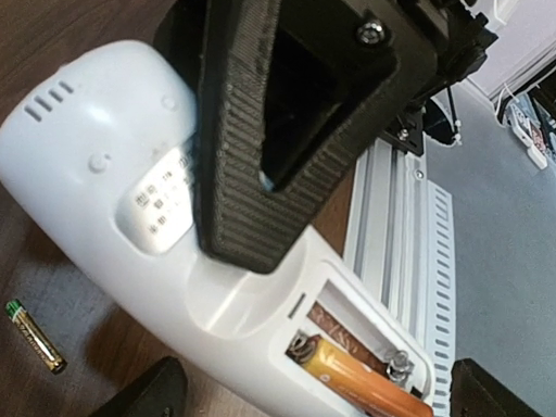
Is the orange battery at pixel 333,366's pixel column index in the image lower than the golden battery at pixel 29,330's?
No

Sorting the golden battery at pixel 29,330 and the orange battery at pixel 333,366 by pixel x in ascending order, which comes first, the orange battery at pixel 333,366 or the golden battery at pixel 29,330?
The golden battery

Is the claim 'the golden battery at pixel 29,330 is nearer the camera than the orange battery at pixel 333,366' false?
Yes

